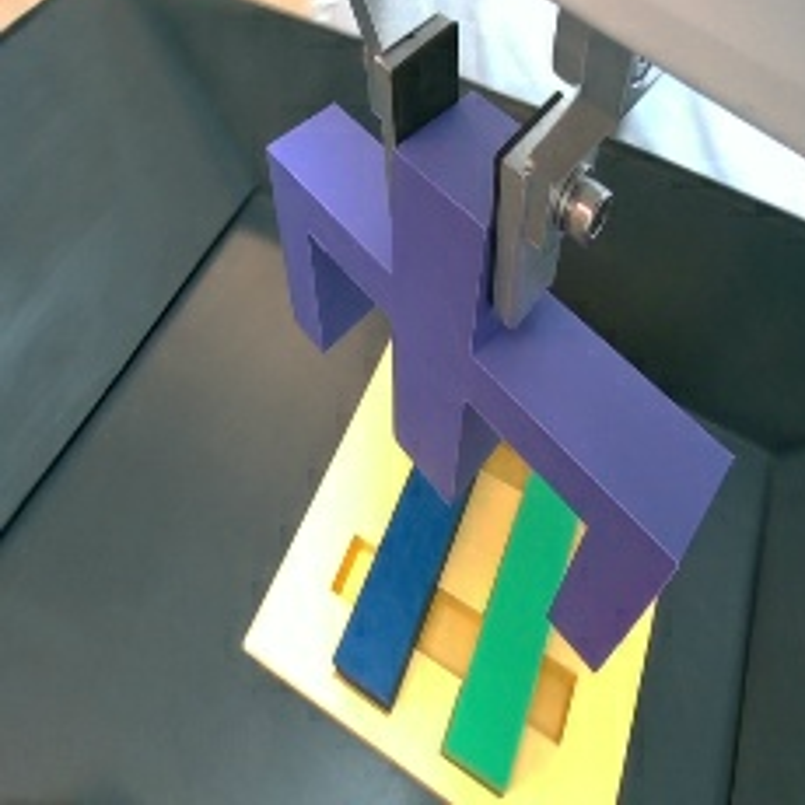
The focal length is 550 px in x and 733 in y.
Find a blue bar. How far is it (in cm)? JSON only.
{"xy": [407, 575], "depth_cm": 33.2}
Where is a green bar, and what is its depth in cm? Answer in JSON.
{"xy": [519, 628], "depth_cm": 31.9}
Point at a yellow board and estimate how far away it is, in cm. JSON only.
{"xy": [334, 596], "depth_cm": 35.5}
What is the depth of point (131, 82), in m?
0.51
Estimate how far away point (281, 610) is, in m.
0.35
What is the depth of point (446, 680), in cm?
33.2
